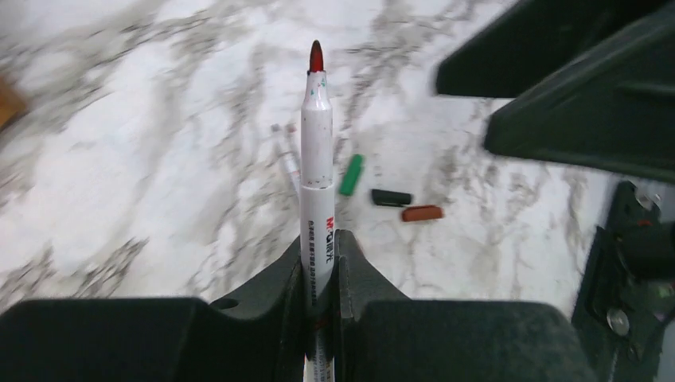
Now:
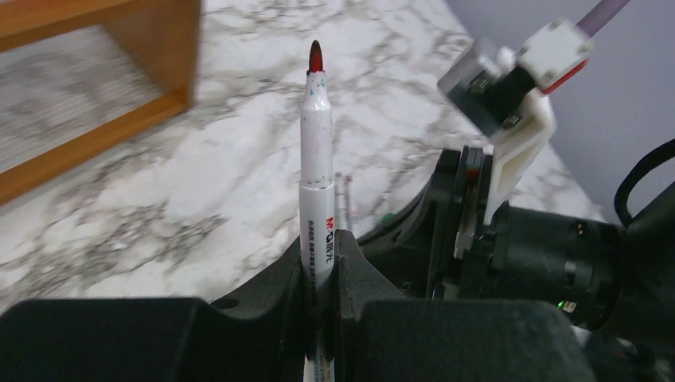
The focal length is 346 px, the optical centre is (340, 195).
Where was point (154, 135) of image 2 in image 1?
out of view
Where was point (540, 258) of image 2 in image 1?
moved
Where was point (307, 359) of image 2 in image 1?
moved
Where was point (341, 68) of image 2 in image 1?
out of view
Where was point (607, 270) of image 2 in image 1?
moved
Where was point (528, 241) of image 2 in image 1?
moved
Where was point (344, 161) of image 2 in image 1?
[278, 107]
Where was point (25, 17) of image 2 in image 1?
out of view
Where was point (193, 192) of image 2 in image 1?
[84, 222]
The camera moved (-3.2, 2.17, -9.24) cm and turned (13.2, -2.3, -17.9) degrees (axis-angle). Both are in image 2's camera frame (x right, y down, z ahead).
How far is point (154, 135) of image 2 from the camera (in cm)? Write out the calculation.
In image 1: out of view, so can't triangulate
Estimated depth ≈ 33.5 cm
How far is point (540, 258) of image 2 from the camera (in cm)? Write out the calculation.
In image 1: it moved, so can't triangulate
Estimated depth ≈ 16.9 cm
